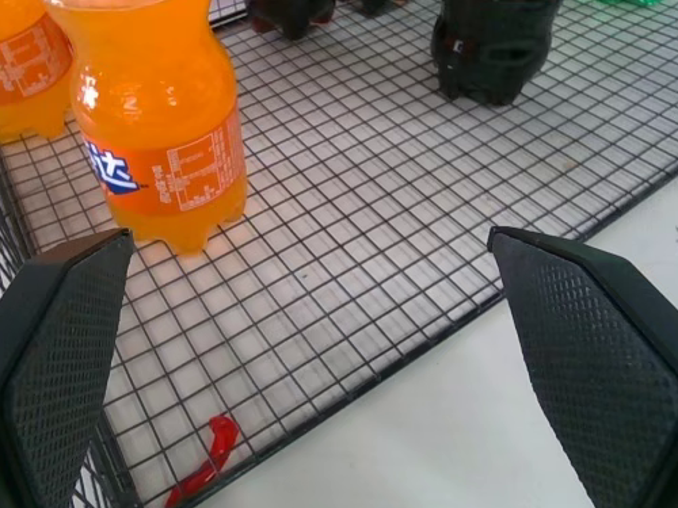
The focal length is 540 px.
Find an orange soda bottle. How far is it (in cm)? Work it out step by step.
Position in the image: (145, 68)
Endpoints: (73, 67), (220, 43)
Size in pixels = sqrt((220 - 73)^2 + (67 - 43)^2) = 149 px
Physical size: about 5.2 cm
Depth = focal length * physical size / size in pixels = 540 * 5.2 / 149 = 18.8 cm
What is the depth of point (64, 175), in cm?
28.2
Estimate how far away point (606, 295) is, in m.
0.07
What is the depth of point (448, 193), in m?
0.26
